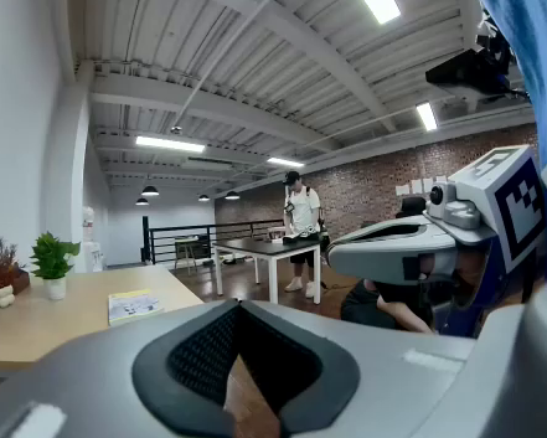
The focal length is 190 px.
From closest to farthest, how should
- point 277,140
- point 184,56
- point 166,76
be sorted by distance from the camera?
point 184,56 → point 166,76 → point 277,140

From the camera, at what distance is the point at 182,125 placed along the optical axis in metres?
3.102

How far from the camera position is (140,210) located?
488.1 cm

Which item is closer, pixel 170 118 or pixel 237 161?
pixel 170 118

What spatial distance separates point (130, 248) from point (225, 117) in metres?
4.937

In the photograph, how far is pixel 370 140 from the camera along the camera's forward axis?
3938 millimetres

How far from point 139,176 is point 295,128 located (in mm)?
4859

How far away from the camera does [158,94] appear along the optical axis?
179.7 centimetres

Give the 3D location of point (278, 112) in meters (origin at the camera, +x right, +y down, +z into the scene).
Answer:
(0.151, -1.992, 3.224)

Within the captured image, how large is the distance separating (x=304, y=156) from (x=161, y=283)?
5174mm

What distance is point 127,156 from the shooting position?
384.6cm

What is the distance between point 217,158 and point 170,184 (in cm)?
214.4

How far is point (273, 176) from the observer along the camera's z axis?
6.102 meters

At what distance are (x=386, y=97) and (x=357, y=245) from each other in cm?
392.7

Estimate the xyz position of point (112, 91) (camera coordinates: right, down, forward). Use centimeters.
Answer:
(-182.8, -153.1, 139.2)

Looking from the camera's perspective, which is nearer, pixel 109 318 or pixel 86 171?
pixel 109 318

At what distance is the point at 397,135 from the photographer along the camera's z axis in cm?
379.0

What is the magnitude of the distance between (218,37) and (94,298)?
2.508 m

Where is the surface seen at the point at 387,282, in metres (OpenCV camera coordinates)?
(0.091, 0.050, 0.139)

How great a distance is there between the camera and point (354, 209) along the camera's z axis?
4.849 m

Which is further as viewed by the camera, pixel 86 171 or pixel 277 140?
pixel 277 140

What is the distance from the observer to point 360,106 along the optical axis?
3.114m

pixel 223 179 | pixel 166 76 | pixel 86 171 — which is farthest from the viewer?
pixel 223 179
